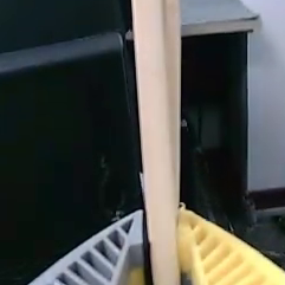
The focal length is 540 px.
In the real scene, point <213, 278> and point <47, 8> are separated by 0.40 m, point to point.
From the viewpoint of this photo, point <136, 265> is 0.11 m away.
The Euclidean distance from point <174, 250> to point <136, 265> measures 0.01 m.
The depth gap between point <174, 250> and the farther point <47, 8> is 0.35 m.
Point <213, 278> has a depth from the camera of 0.10 m.
